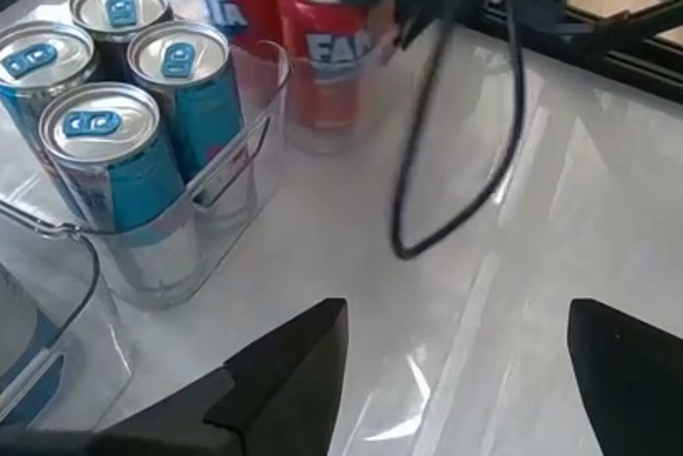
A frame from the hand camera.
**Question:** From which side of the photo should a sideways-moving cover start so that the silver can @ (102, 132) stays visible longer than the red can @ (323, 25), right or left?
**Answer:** right

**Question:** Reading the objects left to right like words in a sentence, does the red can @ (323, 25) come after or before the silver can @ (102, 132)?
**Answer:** after

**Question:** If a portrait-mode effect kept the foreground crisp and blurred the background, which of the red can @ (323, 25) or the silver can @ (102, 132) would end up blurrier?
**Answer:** the red can

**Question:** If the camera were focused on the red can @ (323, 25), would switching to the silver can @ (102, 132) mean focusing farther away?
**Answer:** no

